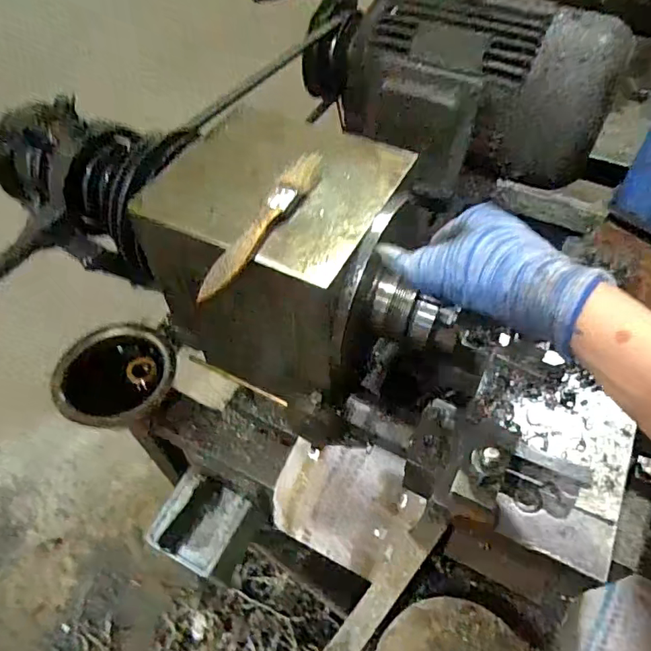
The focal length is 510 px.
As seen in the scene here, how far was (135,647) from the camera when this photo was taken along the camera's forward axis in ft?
3.562

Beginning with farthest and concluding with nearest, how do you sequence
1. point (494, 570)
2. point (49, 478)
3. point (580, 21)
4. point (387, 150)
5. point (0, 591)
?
point (49, 478) → point (0, 591) → point (580, 21) → point (387, 150) → point (494, 570)

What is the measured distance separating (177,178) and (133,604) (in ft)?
3.571

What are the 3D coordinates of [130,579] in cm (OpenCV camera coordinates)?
(-45.2, 58.7, 118.6)

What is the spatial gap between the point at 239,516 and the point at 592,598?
1.200 ft

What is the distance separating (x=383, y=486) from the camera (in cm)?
52.4

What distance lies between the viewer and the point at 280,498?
1.863 feet

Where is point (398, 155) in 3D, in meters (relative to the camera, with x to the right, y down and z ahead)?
(0.057, -0.133, 0.402)

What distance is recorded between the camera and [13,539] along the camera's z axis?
4.101ft

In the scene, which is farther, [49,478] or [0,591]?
[49,478]

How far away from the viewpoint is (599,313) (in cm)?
24.9

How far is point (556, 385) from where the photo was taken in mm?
393

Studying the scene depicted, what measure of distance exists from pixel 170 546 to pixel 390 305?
14.81 inches

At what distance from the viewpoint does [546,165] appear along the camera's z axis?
59.0 cm

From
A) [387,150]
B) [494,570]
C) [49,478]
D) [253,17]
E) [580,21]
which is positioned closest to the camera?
[494,570]

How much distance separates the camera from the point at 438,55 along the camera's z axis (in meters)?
0.564

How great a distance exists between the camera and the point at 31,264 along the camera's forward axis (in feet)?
5.455

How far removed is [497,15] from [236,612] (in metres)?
1.119

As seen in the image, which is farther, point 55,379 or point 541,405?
point 55,379

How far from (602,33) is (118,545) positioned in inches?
52.84

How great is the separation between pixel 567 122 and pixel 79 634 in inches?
51.29

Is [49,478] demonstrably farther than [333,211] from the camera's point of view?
Yes

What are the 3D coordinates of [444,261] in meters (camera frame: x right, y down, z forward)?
(0.069, -0.037, 0.297)
